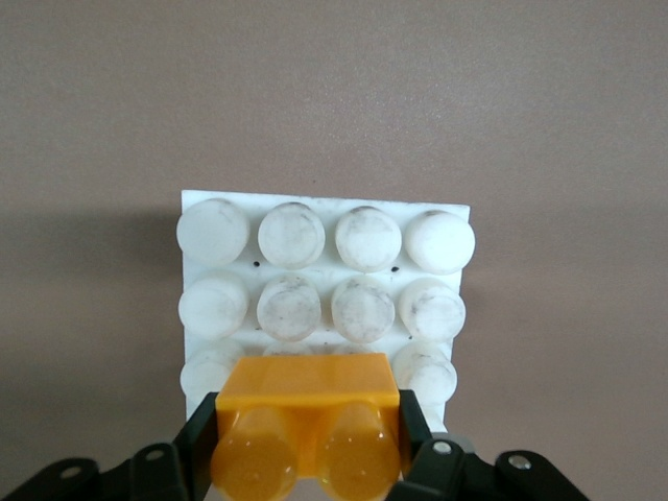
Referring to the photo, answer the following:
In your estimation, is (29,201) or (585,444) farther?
(585,444)

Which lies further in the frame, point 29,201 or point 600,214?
point 600,214

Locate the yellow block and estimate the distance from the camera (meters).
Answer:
[307, 401], 0.137 meters

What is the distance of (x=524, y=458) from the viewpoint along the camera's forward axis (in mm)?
103

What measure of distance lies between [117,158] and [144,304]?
0.066 metres

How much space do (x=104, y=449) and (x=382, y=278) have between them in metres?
0.163

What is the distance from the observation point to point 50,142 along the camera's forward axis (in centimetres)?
16.9

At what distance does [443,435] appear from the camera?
0.618 ft

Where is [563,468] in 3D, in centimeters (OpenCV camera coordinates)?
(12.9, 12.1, 22.8)

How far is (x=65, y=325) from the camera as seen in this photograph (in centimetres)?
18.6

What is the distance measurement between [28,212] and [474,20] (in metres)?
0.211

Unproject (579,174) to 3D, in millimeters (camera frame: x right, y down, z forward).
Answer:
(117, -39, 193)

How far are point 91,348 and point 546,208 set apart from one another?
0.746ft

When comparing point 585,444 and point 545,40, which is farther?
point 585,444

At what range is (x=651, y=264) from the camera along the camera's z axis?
0.206 metres

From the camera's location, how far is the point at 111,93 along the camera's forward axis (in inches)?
6.58

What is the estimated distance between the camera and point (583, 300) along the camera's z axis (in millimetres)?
207

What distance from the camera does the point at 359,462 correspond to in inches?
4.87
